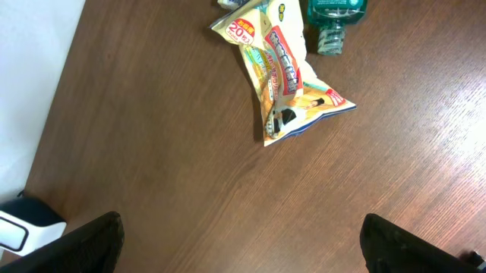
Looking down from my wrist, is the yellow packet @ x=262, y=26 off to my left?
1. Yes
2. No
2.

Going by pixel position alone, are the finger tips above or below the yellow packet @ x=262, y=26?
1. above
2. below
2.

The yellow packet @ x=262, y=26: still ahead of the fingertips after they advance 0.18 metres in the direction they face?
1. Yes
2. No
1.

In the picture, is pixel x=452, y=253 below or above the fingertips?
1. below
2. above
1.

